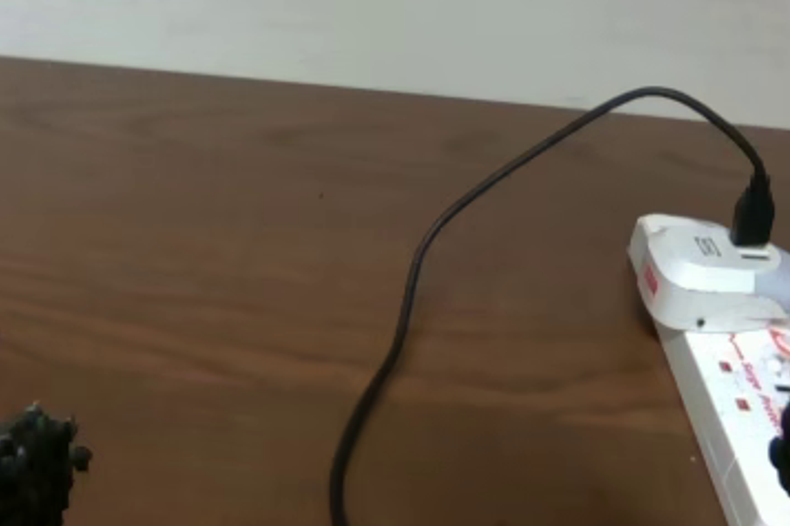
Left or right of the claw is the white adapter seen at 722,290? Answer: Easy: right.
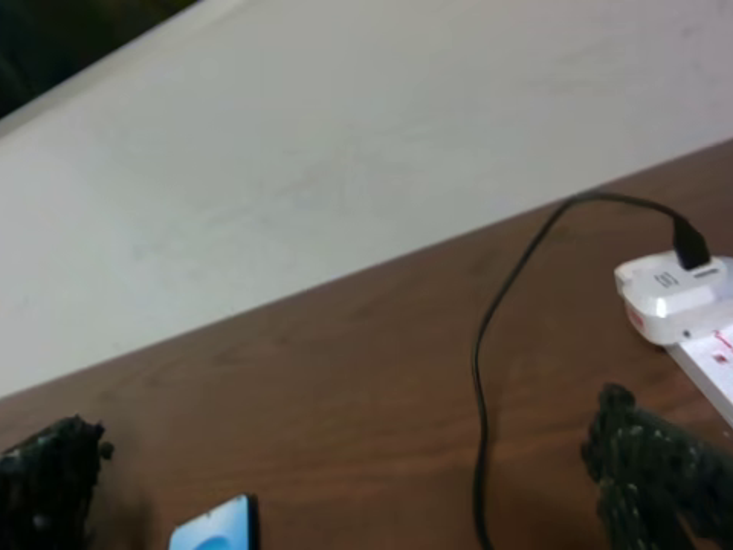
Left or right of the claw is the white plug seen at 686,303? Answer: Easy: right.
